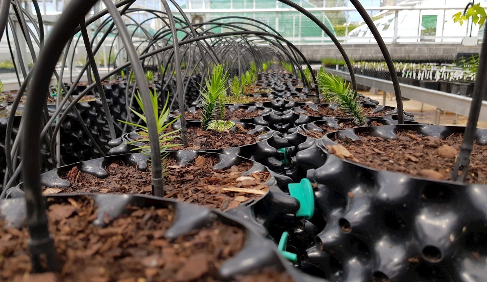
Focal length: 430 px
Estimate the camera's range to the wood chip at (x=244, y=190). (in centimetres)
roughly 42.8 centimeters
how far is it the surface at (x=428, y=185) to the green plastic fitting at (x=303, y=197)
(in centimetres)
roughly 15.0 centimeters
How far does the surface at (x=385, y=235) lie from the point of view of this shot (centimetres)?
roughly 39.4 centimeters
From the camera's point of view, is the surface at (x=467, y=227) or the green plastic fitting at (x=303, y=197) farther away?
the green plastic fitting at (x=303, y=197)
camera to the surface at (x=428, y=185) distance pls
(in centimetres)
roughly 37.1 centimeters
How far is the wood chip at (x=244, y=190) from the surface at (x=385, y=235) (centimetres)?
roughly 13.9 centimeters
what is distance of the surface at (x=358, y=212) to the camera
(in centimetres)
roughly 40.2 centimeters
I need the actual distance from the surface at (x=467, y=227) to the surface at (x=358, y=212), not the on-screen one. (in centimetres)
roughly 9.1 centimeters
